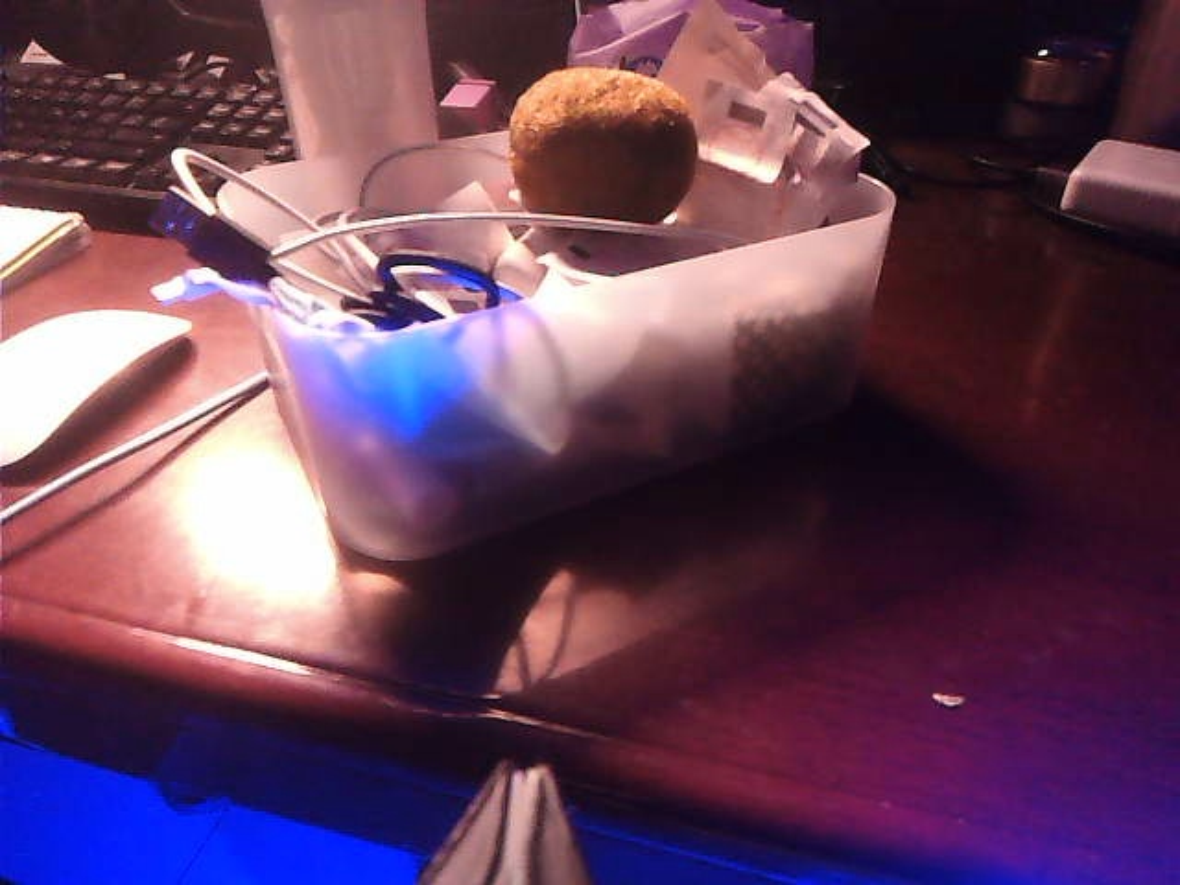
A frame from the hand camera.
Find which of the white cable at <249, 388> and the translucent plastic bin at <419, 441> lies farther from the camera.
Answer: The white cable.
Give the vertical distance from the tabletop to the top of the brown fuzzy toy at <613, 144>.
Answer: 4.6 in.
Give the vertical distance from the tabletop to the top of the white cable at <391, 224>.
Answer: 3.6 in.
